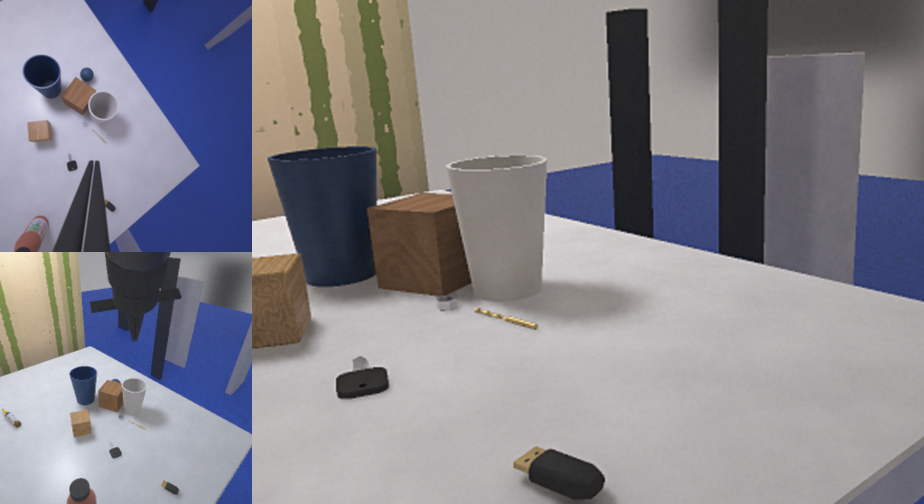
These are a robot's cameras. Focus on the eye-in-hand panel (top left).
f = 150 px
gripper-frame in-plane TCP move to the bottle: 5.2in left, 8.8in down
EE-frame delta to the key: 3.3in left, 6.4in down, 8.5in forward
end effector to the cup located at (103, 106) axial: 11.9in
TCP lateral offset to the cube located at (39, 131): 6.0in left
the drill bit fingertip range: 11.3in
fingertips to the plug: 12.2in
